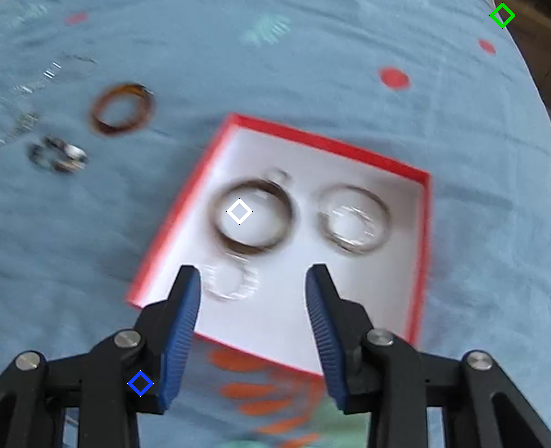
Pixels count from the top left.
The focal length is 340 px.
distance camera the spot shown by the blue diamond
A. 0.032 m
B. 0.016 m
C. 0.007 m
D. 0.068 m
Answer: D
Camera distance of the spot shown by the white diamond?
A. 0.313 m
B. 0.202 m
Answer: A
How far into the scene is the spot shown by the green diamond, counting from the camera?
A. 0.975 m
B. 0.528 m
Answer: A
